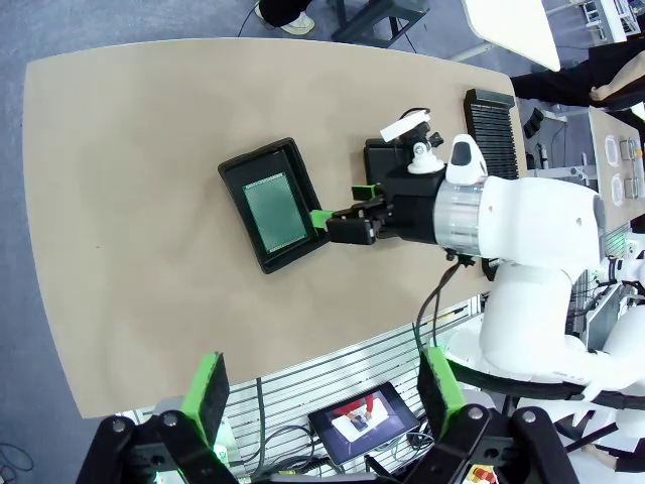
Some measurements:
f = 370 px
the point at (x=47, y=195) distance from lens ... 43.6 centimetres
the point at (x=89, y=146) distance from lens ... 46.2 centimetres
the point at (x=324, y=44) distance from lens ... 63.2 centimetres
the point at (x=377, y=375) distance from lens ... 90.5 centimetres
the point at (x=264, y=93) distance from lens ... 58.6 centimetres
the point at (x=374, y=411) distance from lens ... 83.9 centimetres
